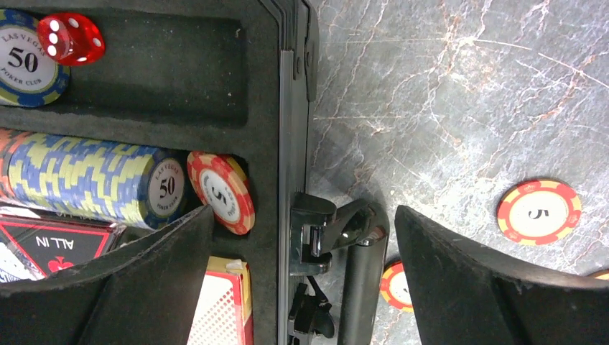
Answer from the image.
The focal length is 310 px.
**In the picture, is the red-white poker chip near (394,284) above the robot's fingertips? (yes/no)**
No.

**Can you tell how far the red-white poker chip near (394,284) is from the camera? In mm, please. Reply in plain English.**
The distance from the camera to the red-white poker chip near (394,284) is 199 mm.

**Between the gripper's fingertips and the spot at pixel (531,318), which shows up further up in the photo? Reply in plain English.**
The gripper's fingertips are further up in the photo.

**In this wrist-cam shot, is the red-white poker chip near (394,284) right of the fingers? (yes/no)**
yes

